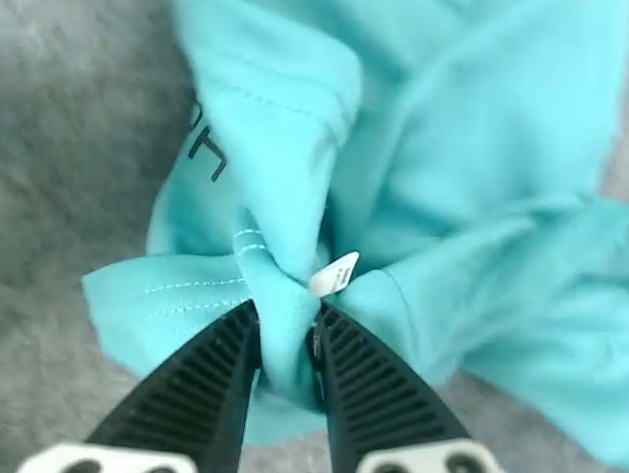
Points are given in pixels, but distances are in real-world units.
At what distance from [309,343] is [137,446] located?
0.05 metres

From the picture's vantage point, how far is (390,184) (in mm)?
179

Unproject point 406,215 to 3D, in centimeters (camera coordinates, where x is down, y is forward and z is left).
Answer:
(-0.8, 18.0, -3.6)

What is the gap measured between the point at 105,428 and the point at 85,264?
0.12m

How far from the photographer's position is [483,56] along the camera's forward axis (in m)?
0.18

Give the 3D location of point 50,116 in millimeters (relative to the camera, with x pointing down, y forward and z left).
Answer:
(-45, 178, 100)

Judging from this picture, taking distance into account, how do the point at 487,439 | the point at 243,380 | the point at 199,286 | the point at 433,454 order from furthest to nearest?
the point at 487,439, the point at 199,286, the point at 243,380, the point at 433,454

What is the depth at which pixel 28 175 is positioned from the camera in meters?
0.18

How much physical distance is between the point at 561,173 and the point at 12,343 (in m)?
0.23

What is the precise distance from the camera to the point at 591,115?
0.614ft

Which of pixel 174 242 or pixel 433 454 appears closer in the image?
pixel 433 454

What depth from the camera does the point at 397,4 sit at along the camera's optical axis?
185mm

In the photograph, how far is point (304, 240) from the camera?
0.13 metres

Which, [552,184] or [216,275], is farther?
[552,184]

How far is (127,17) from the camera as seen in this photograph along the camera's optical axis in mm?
177

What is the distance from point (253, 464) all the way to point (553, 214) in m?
0.17

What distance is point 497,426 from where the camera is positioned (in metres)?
0.22

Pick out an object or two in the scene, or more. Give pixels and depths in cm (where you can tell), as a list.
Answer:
- teal cotton shirt (447, 122): 18.1 cm
- small white tag (335, 273)
